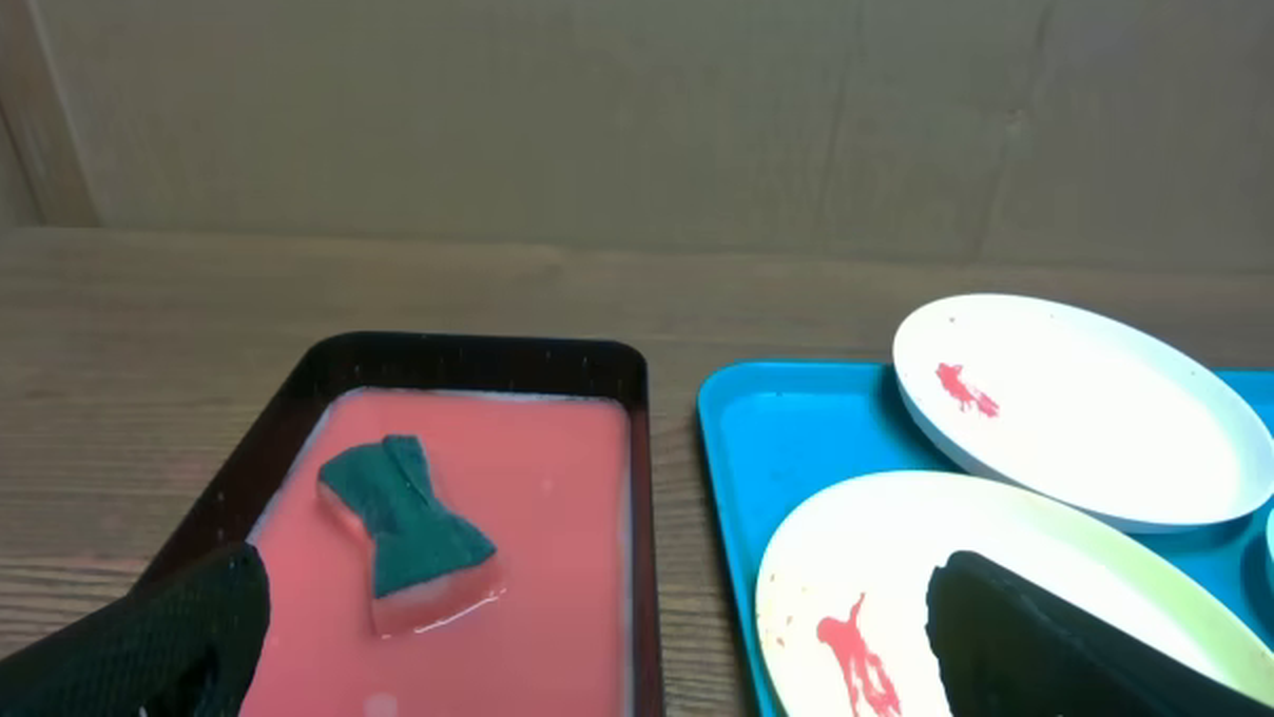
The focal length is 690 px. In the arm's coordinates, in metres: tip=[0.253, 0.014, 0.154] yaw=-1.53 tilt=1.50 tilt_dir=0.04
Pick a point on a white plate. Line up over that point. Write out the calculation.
White plate: at (1074, 399)
Where the gripper would land: below the image
Gap right in the image ≈ 0.284 m
Gap up in the image ≈ 0.265 m
Image right, in the arm's axes = (cos(yaw), sin(yaw)) = (cos(-1.53), sin(-1.53)) = (0.041, -0.999)
Image up, in the arm's axes = (-sin(yaw), cos(yaw)) = (0.999, 0.041)
Move = gap right * image right + gap up * image up = 0.284 * (0.041, -0.999) + 0.265 * (0.999, 0.041) = (0.276, -0.273) m
Goal = tip + move = (0.253, 0.014) + (0.276, -0.273) = (0.529, -0.259) m
Distance to move = sqrt(0.276^2 + (-0.273)^2) = 0.388 m
Lined up before the move (within 0.02 m)? 0.388 >= 0.02, so no
